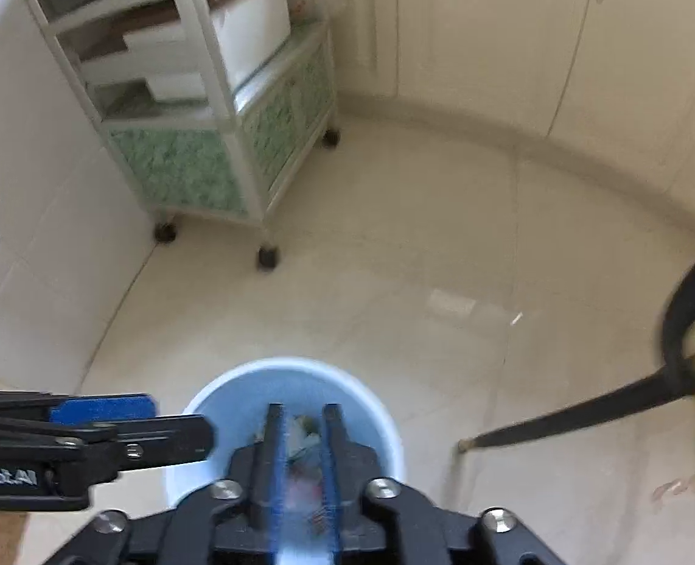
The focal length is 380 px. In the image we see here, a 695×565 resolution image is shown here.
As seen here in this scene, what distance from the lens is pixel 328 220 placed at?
77.8 cm

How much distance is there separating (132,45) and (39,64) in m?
0.170

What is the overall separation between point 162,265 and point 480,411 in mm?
683

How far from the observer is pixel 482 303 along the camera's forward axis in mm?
674

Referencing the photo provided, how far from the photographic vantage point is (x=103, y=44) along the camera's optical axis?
0.362 metres

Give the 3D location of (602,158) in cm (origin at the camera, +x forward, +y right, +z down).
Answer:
(76.1, 65.3, -32.8)

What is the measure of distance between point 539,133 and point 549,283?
15.17 inches

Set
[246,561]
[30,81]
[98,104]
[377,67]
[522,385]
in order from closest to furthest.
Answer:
[246,561]
[30,81]
[98,104]
[522,385]
[377,67]

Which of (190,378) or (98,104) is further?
(190,378)

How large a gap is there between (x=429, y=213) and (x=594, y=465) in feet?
1.964

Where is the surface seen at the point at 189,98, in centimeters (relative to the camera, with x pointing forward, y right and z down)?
(45.5, -21.2, -26.7)

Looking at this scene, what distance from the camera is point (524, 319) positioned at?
0.657 meters

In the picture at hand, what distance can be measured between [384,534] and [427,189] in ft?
2.674

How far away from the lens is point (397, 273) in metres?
0.710

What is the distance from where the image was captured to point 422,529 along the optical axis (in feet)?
0.204

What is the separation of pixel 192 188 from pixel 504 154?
2.469 feet

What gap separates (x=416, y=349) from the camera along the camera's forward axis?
0.634 metres

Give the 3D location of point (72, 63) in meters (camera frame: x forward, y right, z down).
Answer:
(0.383, -0.392, -0.352)

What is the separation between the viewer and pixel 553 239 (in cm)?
75.1

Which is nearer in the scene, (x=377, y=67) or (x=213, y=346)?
(x=213, y=346)

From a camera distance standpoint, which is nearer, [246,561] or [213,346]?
[246,561]

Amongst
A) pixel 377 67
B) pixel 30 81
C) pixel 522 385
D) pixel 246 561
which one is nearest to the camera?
pixel 246 561

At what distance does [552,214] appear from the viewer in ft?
2.584
